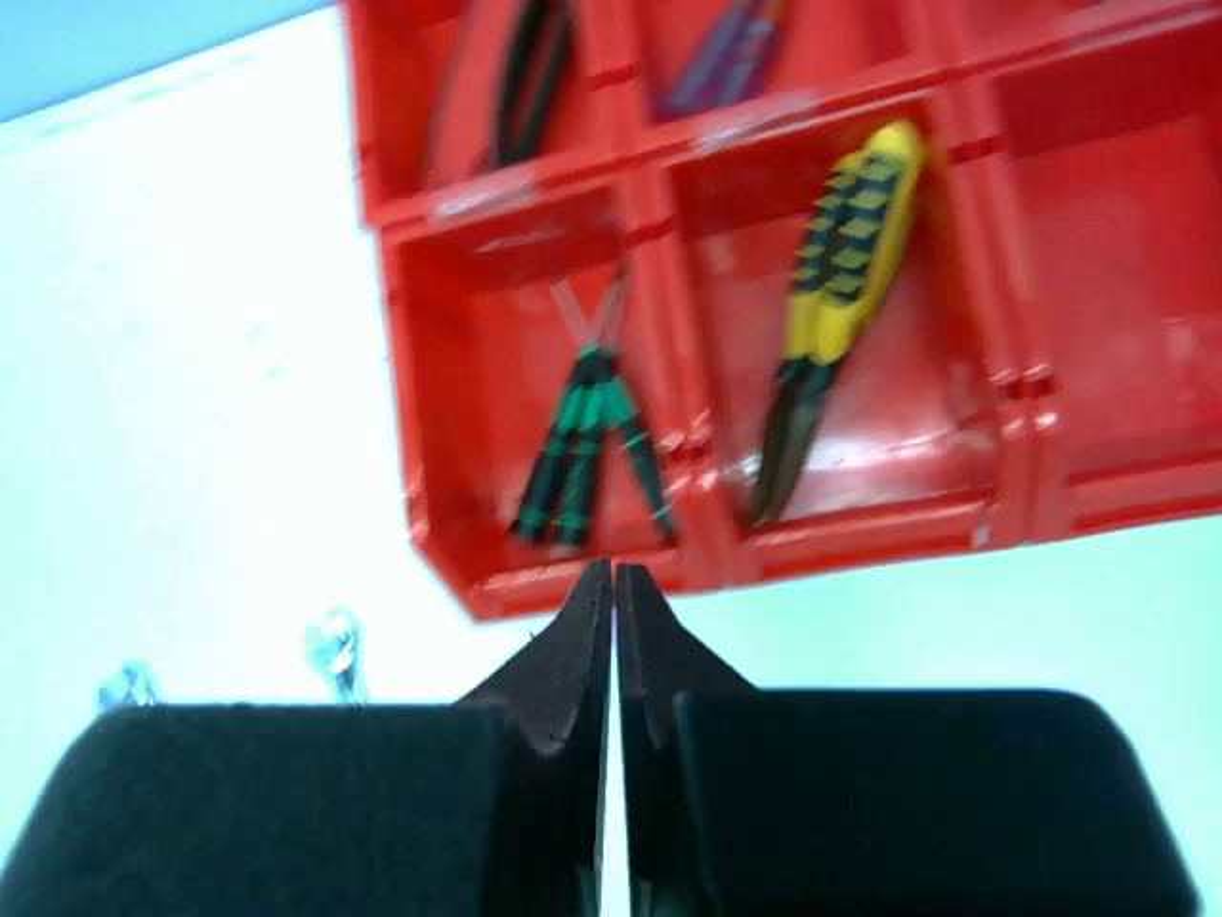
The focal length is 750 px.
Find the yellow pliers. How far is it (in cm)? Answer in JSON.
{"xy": [854, 237], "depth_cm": 29.5}
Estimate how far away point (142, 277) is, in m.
0.45
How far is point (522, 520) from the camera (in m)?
0.36
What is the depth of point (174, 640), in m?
0.43
